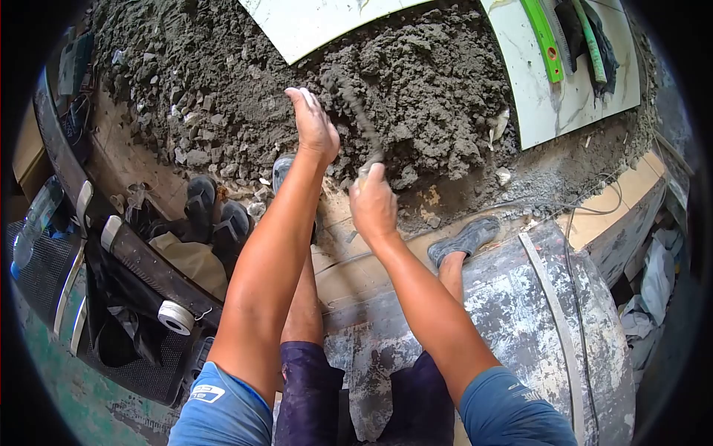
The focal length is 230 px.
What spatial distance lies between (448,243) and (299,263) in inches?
22.05

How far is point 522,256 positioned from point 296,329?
2.631ft

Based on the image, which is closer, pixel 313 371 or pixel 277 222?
pixel 277 222

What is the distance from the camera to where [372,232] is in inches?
14.34

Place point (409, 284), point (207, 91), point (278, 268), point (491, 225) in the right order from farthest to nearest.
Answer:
point (491, 225), point (207, 91), point (409, 284), point (278, 268)

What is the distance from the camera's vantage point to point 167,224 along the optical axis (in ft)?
2.144

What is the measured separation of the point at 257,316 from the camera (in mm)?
227

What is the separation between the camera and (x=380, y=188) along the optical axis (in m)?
0.365

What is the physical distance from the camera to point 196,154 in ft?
1.605

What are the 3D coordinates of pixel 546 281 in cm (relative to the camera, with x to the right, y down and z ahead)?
(65.3, 18.7, 56.6)

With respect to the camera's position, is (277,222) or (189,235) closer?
(277,222)

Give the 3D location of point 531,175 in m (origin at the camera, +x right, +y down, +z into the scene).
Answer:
(0.548, -0.163, 0.546)

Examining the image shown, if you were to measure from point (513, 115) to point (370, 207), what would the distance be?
42.8 centimetres

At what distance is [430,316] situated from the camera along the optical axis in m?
0.305

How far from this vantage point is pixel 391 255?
0.354 meters

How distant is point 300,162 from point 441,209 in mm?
490

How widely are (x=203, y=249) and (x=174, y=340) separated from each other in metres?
0.341

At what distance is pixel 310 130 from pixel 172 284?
369 mm

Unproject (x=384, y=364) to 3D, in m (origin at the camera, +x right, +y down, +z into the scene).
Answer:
(0.108, 0.528, 0.765)

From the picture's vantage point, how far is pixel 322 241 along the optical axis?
758mm

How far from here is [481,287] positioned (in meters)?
0.734

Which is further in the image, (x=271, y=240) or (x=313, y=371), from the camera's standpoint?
(x=313, y=371)

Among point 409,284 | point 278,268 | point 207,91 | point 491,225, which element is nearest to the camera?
point 278,268
